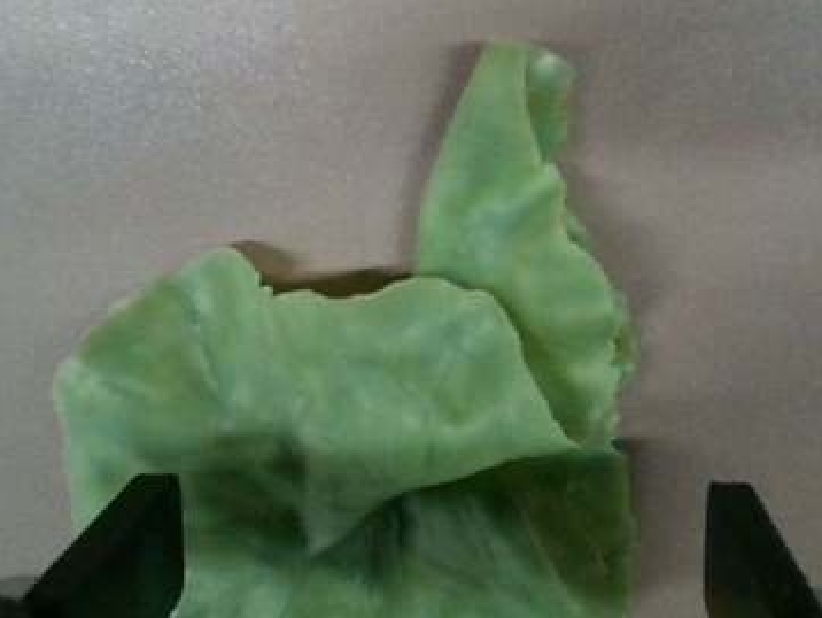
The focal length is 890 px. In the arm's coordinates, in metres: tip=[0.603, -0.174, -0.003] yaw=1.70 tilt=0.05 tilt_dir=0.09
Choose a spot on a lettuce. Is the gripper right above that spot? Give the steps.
Lettuce: at (368, 515)
Going straight down, the gripper lands at: (445, 525)
Offset right in the image ≈ -0.014 m
Offset up in the image ≈ 0.004 m
Image right, in the arm's axes = (cos(yaw), sin(yaw)) = (cos(1.70), sin(1.70)) = (-0.129, 0.992)
Image up, in the arm's axes = (-sin(yaw), cos(yaw)) = (-0.992, -0.129)
Move = offset right × image right + offset up × image up = -0.014 × (-0.129, 0.992) + 0.004 × (-0.992, -0.129) = (-0.002, -0.014) m
Target = tip + move = (0.603, -0.174) + (-0.002, -0.014) = (0.601, -0.188) m
Distance to move = √((-0.002)² + (-0.014)²) = 0.014 m
Lined up (within 0.02 m)? 0.014 < 0.02, so yes
